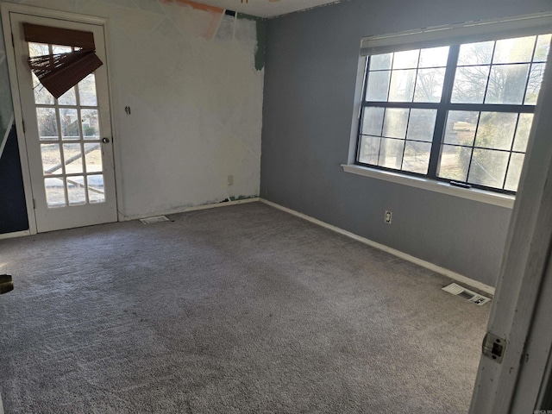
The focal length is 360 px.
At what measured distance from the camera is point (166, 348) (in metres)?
2.05

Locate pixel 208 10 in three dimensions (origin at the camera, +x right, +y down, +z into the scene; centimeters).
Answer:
(-77, -224, 411)

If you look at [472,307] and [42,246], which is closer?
[472,307]

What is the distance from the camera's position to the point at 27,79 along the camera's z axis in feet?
10.7

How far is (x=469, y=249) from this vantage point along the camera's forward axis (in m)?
2.92

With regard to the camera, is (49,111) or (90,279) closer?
(90,279)

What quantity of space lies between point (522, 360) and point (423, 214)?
283 centimetres

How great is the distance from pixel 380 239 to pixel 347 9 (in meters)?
2.31

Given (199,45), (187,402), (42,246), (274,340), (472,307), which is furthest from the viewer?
(199,45)

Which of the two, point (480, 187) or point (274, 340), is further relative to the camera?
point (480, 187)

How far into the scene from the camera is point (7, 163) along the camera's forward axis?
333 centimetres

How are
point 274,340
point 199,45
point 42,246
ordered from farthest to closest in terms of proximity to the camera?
point 199,45 → point 42,246 → point 274,340

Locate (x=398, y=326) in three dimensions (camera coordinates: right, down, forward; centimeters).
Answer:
(79, 78, 234)

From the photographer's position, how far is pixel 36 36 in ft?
10.5

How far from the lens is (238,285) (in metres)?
2.78

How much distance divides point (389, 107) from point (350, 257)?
1484 millimetres

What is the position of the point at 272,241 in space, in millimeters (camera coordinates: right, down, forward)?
(-31, 352, 3717)

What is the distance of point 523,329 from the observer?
549 mm

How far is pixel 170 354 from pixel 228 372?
36 cm

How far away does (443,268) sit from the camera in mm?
3117

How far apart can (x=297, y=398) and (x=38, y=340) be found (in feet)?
5.00

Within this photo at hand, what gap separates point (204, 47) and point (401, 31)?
2.23m

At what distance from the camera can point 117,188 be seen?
3.98 meters
